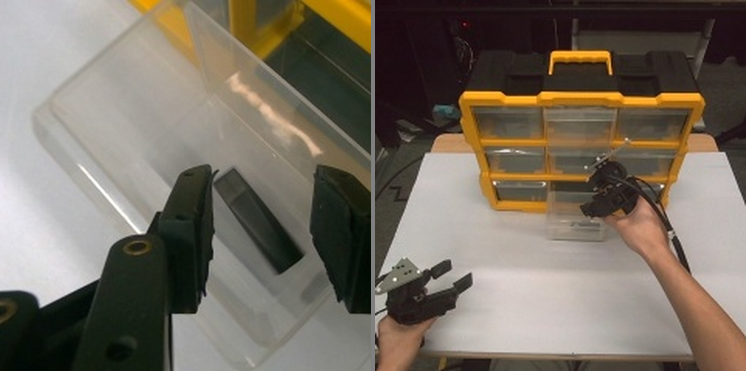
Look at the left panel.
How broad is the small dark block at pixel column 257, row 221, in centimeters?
Something like 1.7cm.

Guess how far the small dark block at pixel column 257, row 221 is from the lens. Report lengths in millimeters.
The camera is 180mm from the small dark block at pixel column 257, row 221.

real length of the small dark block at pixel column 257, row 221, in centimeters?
around 6.1cm

